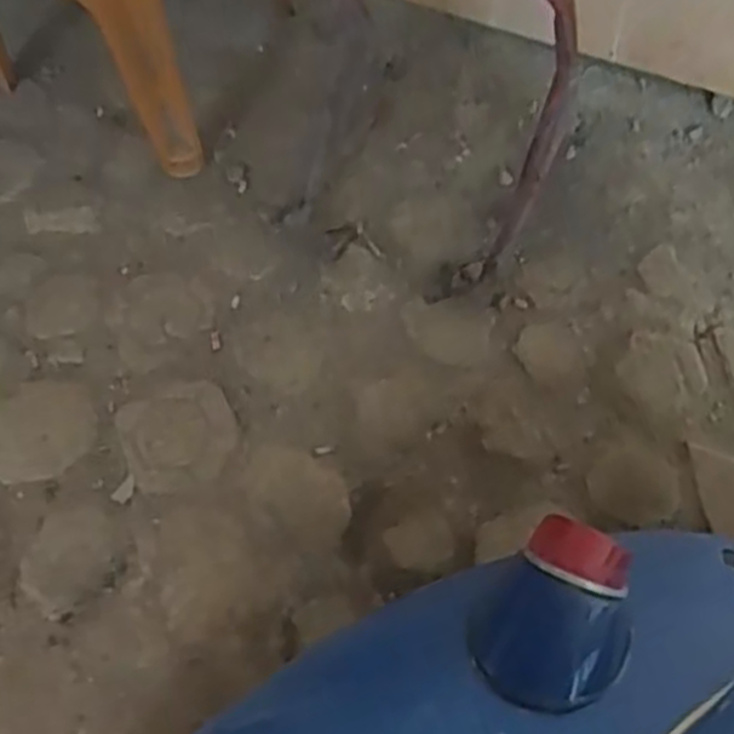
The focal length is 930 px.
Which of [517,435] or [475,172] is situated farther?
[475,172]

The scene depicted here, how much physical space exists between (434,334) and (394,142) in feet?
1.224

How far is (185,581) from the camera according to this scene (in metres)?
1.346

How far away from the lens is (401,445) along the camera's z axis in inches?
55.09

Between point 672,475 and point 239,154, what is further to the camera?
point 239,154

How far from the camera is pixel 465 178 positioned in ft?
5.111

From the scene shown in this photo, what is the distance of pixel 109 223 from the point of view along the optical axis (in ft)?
5.168

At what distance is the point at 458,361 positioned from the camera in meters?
1.437

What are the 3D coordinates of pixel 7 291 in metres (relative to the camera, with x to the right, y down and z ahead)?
(-0.589, -0.125, 1.541)

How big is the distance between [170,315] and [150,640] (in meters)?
0.500

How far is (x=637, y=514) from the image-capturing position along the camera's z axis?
1.327 m

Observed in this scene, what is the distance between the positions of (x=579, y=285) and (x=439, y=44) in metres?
0.512

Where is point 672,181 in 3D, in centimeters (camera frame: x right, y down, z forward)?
(51.1, -31.0, 153.1)

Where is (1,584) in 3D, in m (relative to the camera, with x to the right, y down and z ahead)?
(-0.527, 0.313, 1.366)

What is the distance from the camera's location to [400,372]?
1448mm

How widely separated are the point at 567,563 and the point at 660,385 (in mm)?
705

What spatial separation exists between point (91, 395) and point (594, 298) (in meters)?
0.806

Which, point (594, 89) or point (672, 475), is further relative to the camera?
point (594, 89)

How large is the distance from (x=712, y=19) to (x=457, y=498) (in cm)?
84.1

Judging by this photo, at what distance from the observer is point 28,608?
135.4 centimetres

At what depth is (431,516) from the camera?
1.357 m
